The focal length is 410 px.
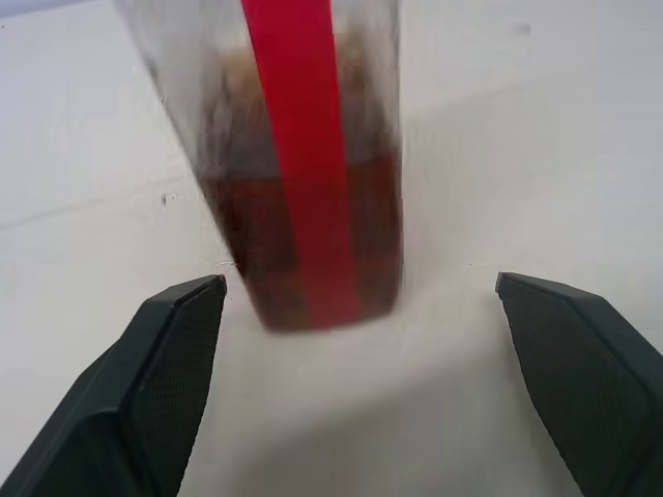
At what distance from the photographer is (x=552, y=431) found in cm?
7.5

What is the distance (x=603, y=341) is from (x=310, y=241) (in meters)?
0.059

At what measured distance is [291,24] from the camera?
65mm

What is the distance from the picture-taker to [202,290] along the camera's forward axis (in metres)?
0.086

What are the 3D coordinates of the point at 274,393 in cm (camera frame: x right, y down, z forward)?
(-1.5, 3.8, 10.7)

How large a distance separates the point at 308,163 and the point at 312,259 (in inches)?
1.05

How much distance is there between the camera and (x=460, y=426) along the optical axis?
0.097 metres

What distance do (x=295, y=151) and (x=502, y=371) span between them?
76 millimetres

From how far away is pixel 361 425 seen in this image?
4.00 inches

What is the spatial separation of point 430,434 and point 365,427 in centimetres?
1.6

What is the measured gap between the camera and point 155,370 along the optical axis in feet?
0.207

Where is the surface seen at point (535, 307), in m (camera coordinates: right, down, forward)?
(0.043, 0.012, 0.085)

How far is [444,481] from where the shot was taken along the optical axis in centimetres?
8.7

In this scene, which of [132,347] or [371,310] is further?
[371,310]

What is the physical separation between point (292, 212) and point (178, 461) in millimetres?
51

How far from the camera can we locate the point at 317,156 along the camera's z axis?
0.079m

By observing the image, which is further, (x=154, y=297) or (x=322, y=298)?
(x=322, y=298)

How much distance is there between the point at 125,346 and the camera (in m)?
0.065

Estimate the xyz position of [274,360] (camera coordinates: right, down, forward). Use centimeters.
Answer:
(-1.6, 3.1, 11.5)

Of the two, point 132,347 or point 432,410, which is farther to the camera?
point 432,410

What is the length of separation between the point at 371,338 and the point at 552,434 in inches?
2.08
